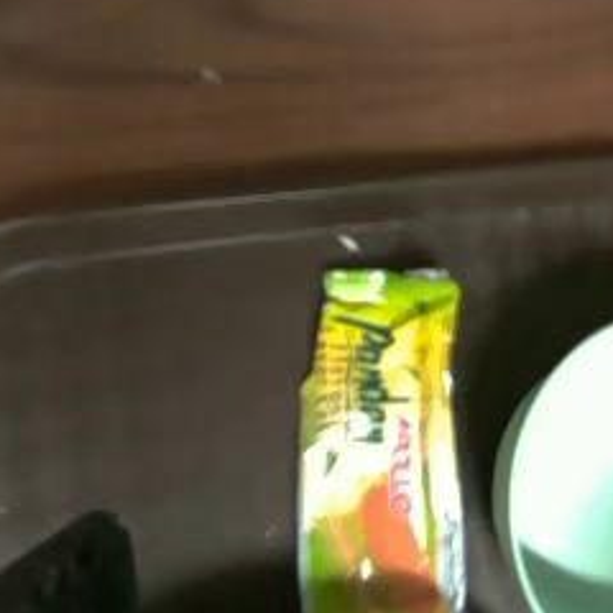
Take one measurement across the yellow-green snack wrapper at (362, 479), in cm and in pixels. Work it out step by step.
Real size ≈ 5.1 cm
Endpoints: (299, 485), (457, 471)
Size in the image = √((457 - 299)² + (485 - 471)²) = 159 px
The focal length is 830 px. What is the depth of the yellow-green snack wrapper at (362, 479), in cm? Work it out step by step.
Distance = focal length × real size / size in the image = 830 × 5.1 / 159 = 26.6 cm
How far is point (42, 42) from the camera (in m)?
0.28
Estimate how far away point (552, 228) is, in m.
0.31
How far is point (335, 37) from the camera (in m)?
0.31
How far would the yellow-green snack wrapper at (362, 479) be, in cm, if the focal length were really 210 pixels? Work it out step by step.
Distance = focal length × real size / size in the image = 210 × 5.1 / 159 = 6.7 cm
